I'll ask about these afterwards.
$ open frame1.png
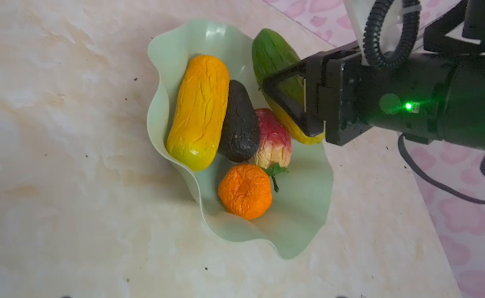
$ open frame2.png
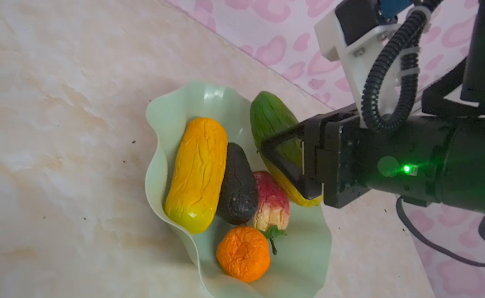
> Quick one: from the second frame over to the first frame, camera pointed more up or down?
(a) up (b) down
b
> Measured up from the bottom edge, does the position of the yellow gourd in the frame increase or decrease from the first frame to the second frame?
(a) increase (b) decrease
b
